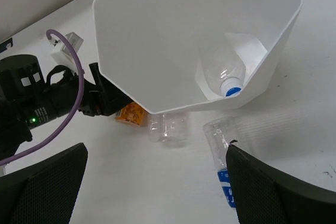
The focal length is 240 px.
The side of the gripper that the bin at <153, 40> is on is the left.
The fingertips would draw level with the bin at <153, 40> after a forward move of 0.252 m.
